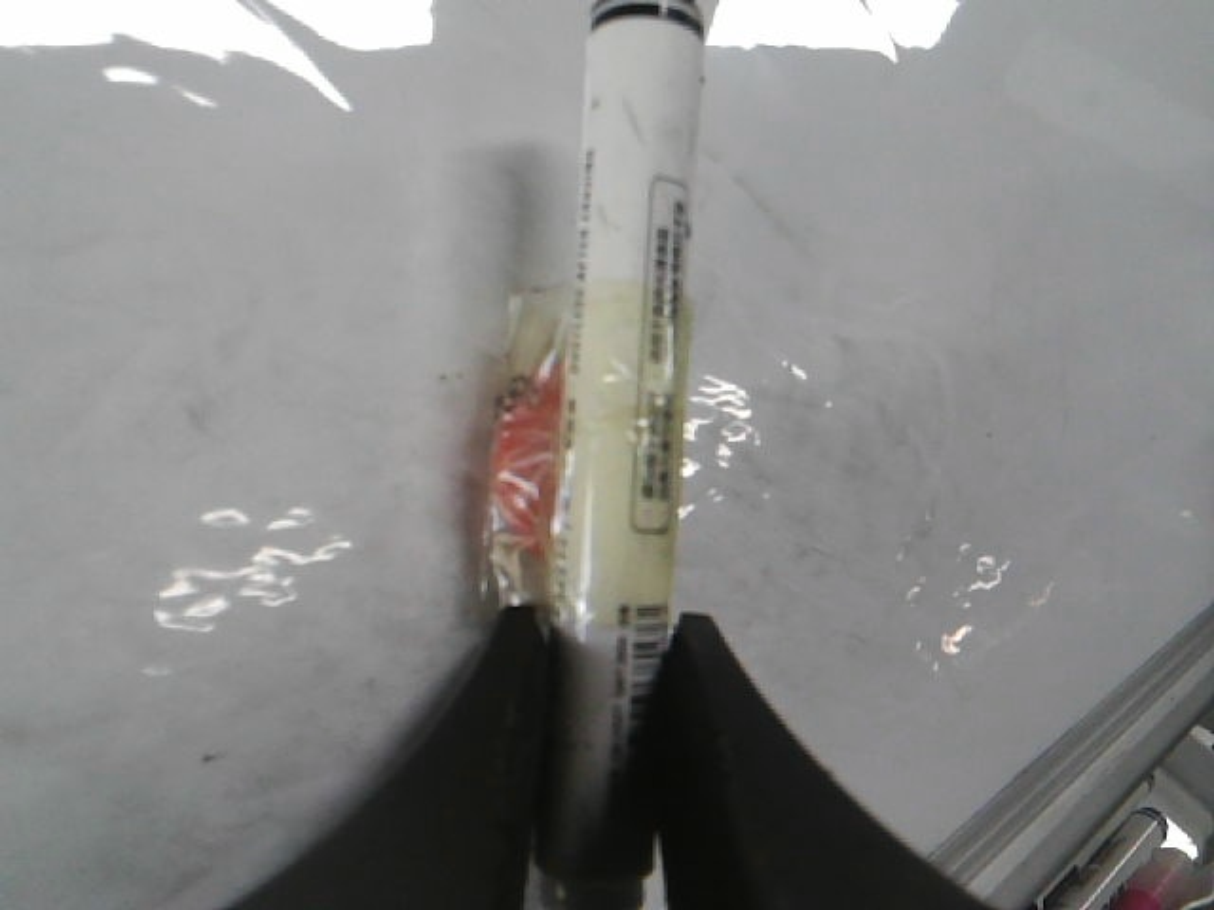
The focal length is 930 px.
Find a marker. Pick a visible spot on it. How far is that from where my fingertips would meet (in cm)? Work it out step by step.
Where the fingertips would meet: pixel (604, 682), depth ≈ 11.6 cm
Marker: pixel (626, 340), depth ≈ 10.2 cm
Forward = object depth - fingertip depth = 10.2 - 11.6 = -1.4 cm
Right of the fingertips ≈ 0.2 cm
Down from the fingertips ≈ -4.1 cm
Total distance = sqrt(forward^2 + right^2 + down^2) = sqrt((-1.4)^2 + 0.2^2 + (-4.1)^2) = 4.3 cm
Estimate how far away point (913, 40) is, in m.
0.21
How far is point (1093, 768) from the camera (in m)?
0.21
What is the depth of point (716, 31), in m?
0.17
